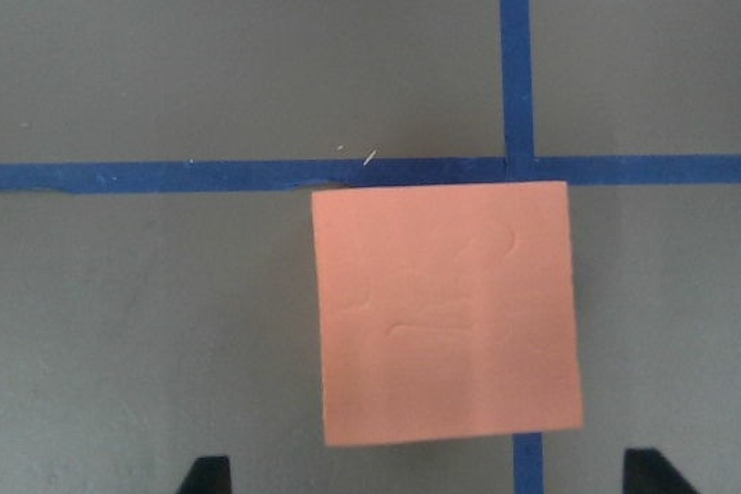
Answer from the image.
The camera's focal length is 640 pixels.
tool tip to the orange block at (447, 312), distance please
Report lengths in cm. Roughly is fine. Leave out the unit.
4
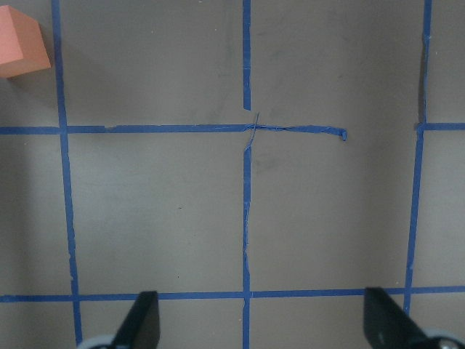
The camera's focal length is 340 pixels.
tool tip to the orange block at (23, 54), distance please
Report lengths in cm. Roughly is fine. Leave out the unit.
39
